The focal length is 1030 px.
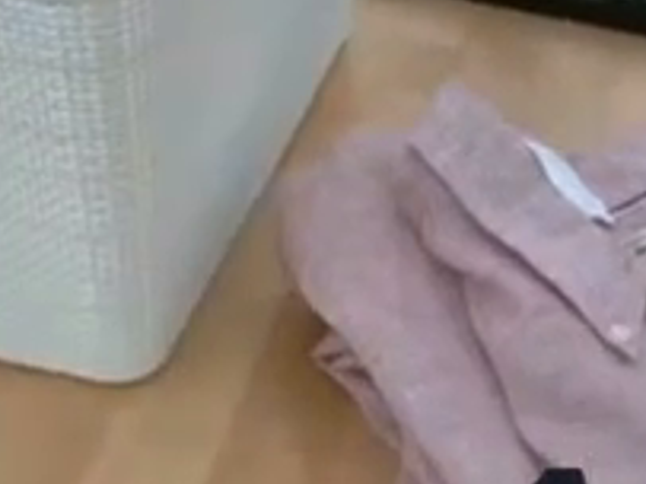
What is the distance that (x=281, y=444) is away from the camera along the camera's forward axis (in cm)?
44.0

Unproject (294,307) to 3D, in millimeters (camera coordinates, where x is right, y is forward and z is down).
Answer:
(-12, 500, 31)

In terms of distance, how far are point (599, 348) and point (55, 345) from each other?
0.22 meters

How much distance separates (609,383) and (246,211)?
210mm

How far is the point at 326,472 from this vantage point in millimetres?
430

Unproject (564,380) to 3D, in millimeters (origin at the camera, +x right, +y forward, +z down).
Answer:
(95, 392, 54)

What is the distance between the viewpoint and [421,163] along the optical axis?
17.18 inches

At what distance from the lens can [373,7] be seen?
719mm

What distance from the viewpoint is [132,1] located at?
33.0cm

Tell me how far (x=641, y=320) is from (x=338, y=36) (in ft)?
1.00

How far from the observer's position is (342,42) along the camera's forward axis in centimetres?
66.3

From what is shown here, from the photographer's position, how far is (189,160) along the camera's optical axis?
42.0 centimetres

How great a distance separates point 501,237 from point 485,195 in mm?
25

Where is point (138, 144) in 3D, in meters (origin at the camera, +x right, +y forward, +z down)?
(-0.060, 0.370, -0.032)

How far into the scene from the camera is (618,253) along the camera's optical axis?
1.420 ft

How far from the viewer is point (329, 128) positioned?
61.3 centimetres
